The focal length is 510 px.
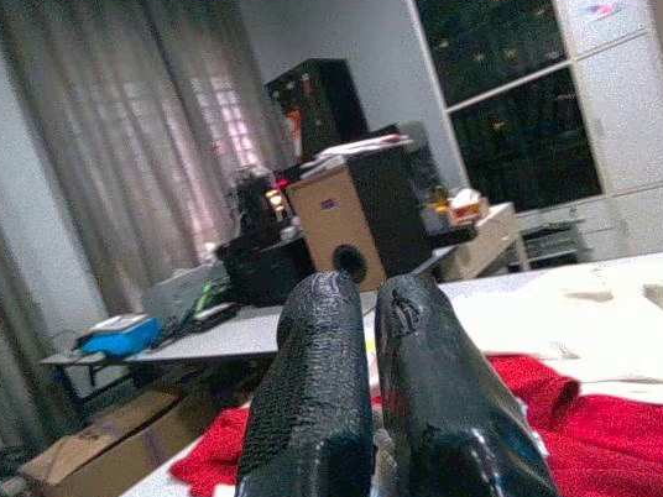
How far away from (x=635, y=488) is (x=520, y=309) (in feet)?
1.37

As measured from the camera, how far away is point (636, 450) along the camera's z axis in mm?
353

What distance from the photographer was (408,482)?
0.06 meters

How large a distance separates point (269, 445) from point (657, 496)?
0.34m

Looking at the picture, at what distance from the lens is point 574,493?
1.067 feet

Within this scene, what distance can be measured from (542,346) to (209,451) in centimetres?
44.1

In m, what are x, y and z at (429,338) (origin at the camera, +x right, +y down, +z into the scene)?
(0.013, 0.012, 0.068)

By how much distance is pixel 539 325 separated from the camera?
0.56 m

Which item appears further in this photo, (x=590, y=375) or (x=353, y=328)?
(x=590, y=375)

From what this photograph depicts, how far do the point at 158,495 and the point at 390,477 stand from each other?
2.213 ft

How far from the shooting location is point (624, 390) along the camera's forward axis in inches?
16.91

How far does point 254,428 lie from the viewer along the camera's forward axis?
0.06 meters

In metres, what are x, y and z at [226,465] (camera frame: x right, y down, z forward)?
(-0.132, 0.275, 0.622)

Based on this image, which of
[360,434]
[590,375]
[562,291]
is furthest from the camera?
[562,291]

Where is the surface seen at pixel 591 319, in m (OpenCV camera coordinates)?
(0.291, 0.080, 0.558)

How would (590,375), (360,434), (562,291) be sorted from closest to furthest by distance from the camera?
(360,434) → (590,375) → (562,291)

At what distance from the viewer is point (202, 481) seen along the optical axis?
0.61m

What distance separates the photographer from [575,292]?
720 mm

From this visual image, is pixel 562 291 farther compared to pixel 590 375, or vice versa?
pixel 562 291

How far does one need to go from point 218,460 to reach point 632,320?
1.693ft

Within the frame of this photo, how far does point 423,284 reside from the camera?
0.266ft

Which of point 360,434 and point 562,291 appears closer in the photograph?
point 360,434

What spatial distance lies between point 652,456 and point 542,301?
0.40m
